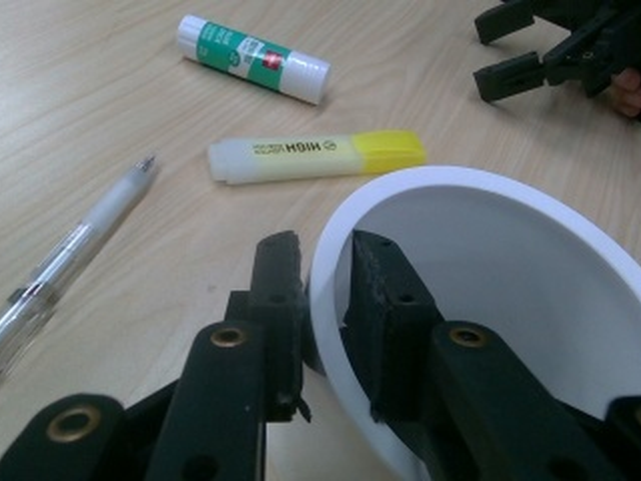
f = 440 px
- For this image, determine the depth of the spot at column 11, row 181.
- approximately 19 cm
- For this image, determine the depth of the spot at column 457, row 263.
- approximately 15 cm
- For this image, determine the depth of the spot at column 153, row 143.
- approximately 23 cm
- For this image, determine the depth of the spot at column 549, row 253.
- approximately 12 cm
- For this image, determine the depth of the spot at column 101, row 351.
- approximately 16 cm
- For this image, determine the depth of the spot at column 331, row 23.
- approximately 34 cm
- Where along the depth axis is the spot at column 129, row 443, counting from the camera?
- approximately 6 cm
- How much distance lies between the spot at column 457, row 263 and the spot at column 11, row 181, point to point?
- approximately 20 cm
